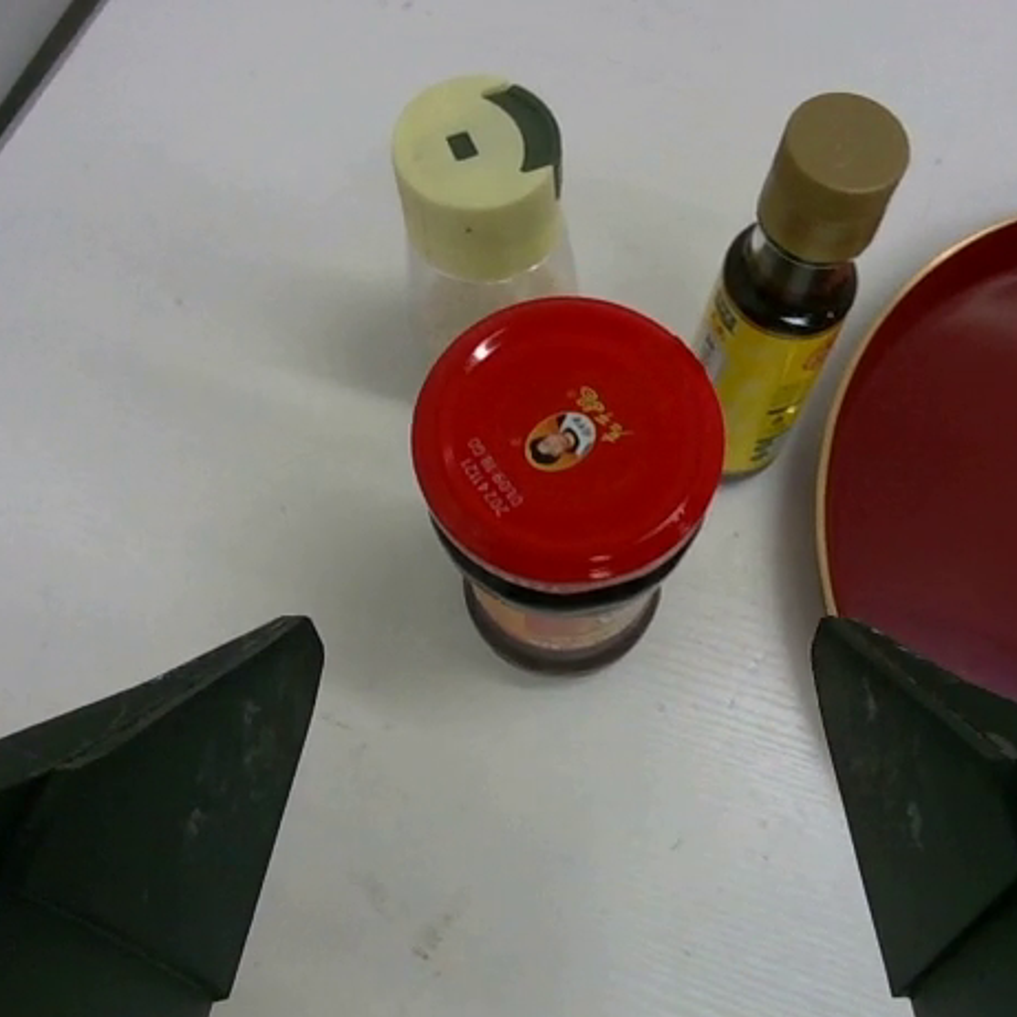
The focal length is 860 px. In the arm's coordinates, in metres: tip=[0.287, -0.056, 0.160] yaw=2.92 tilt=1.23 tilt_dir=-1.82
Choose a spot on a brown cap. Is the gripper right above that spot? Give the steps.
Brown cap: at (843, 148)
Where the gripper would land: (540, 743)
Error right in the image ≈ 0.060 m
Error up in the image ≈ 0.108 m
Image right, in the arm's axes = (cos(yaw), sin(yaw)) = (cos(2.92), sin(2.92)) = (-0.976, 0.220)
Image up, in the arm's axes = (-sin(yaw), cos(yaw)) = (-0.220, -0.976)
Move = error right * image right + error up * image up = 0.060 * (-0.976, 0.220) + 0.108 * (-0.220, -0.976) = (-0.082, -0.092) m
Goal = tip + move = (0.287, -0.056) + (-0.082, -0.092) = (0.205, -0.148) m
Distance to move = sqrt((-0.082)^2 + (-0.092)^2) = 0.123 m
Lined up (within 0.02 m)? 0.123 >= 0.02, so no
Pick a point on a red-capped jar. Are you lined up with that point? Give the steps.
Red-capped jar: at (570, 429)
Where the gripper would land: (540, 743)
Error right in the image ≈ 0.002 m
Error up in the image ≈ 0.048 m
Image right, in the arm's axes = (cos(yaw), sin(yaw)) = (cos(2.92), sin(2.92)) = (-0.976, 0.220)
Image up, in the arm's axes = (-sin(yaw), cos(yaw)) = (-0.220, -0.976)
Move = error right * image right + error up * image up = 0.002 * (-0.976, 0.220) + 0.048 * (-0.220, -0.976) = (-0.013, -0.046) m
Goal = tip + move = (0.287, -0.056) + (-0.013, -0.046) = (0.274, -0.102) m
Distance to move = sqrt((-0.013)^2 + (-0.046)^2) = 0.048 m
Lined up (within 0.02 m)? 0.048 >= 0.02, so no
